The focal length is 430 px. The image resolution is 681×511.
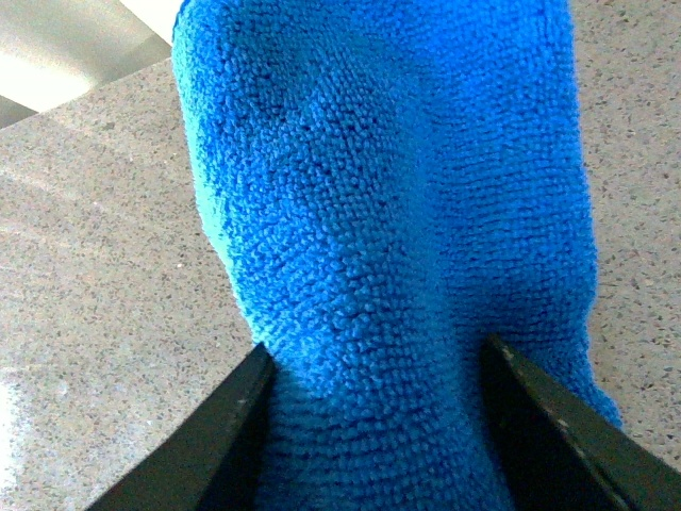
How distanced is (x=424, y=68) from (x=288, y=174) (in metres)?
0.053

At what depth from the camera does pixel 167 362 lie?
11.01 inches

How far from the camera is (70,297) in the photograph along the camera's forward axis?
318 millimetres

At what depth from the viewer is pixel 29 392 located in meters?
0.311

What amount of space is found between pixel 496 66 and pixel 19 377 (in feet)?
1.236

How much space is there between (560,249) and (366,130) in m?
0.053

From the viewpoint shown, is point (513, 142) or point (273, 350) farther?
point (513, 142)

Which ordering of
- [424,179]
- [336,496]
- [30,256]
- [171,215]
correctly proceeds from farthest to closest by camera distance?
[30,256]
[171,215]
[424,179]
[336,496]

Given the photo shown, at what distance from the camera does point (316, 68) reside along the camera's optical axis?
9.0 centimetres

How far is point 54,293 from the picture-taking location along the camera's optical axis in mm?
324

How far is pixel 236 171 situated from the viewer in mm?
84

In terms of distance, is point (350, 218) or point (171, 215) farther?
point (171, 215)

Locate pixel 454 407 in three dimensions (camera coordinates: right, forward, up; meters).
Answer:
(0.021, 0.079, -0.027)

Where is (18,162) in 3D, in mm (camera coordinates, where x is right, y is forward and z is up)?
(-282, 368, 87)

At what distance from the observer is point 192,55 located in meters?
0.088

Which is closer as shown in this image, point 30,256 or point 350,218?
point 350,218

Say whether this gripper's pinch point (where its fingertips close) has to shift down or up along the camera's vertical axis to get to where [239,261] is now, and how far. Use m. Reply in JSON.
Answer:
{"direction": "up", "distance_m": 0.021}

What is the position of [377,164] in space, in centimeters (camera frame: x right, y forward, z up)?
(0.7, 8.5, 1.9)

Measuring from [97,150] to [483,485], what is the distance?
0.369 meters

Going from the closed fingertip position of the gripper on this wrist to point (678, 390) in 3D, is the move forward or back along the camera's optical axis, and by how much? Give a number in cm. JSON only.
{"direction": "forward", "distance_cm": 8.3}

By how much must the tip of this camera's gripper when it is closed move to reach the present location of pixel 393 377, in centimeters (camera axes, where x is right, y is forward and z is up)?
(0.0, -3.0, 0.2)

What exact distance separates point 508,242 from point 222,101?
0.230 feet

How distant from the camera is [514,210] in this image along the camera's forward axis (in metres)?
0.101

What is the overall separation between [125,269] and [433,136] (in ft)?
0.891

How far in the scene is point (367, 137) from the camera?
3.35 inches

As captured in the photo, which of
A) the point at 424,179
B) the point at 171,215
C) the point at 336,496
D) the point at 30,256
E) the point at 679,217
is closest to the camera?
the point at 336,496

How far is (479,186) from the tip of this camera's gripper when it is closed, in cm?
4.7
